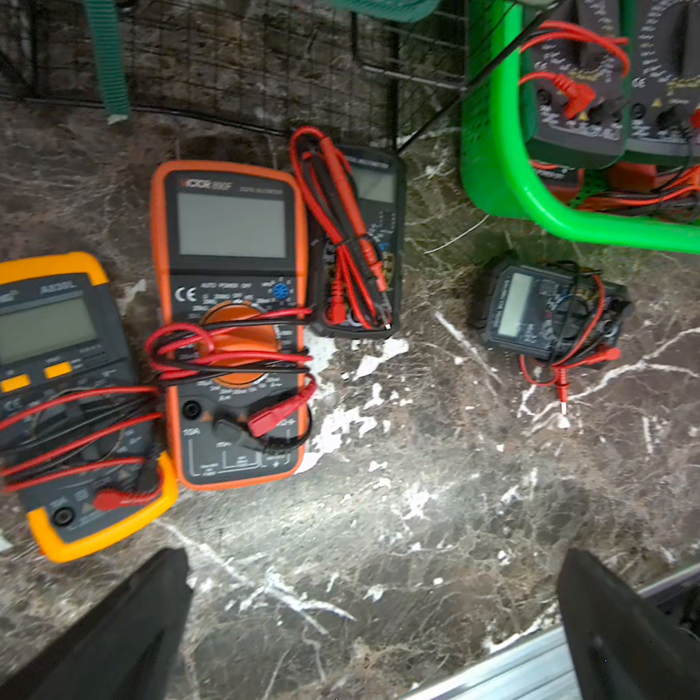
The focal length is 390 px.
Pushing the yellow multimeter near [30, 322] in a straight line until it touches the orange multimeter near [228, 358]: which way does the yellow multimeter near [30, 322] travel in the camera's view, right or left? right
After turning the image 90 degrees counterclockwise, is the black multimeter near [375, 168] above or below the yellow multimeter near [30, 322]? above
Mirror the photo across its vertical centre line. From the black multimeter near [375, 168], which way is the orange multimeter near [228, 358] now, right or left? right
